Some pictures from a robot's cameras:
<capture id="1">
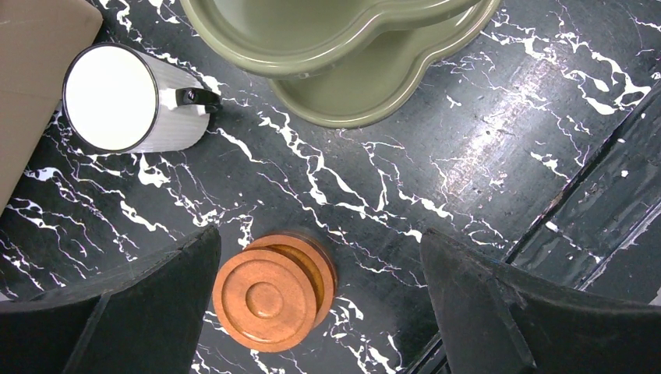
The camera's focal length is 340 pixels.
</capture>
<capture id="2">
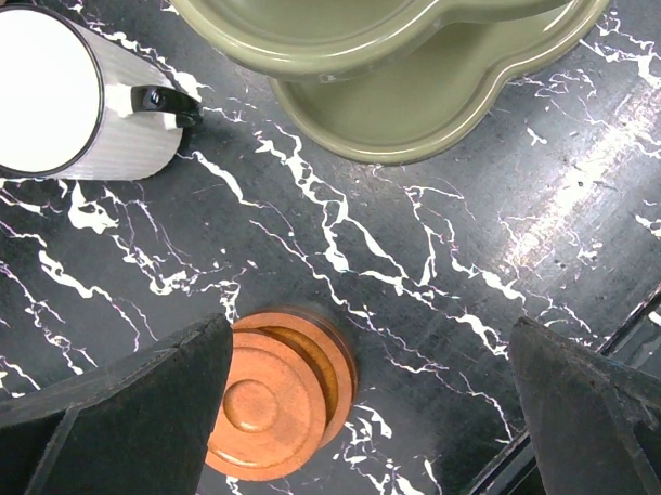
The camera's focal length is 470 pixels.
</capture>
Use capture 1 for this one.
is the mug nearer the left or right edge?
left
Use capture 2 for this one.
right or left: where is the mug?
left
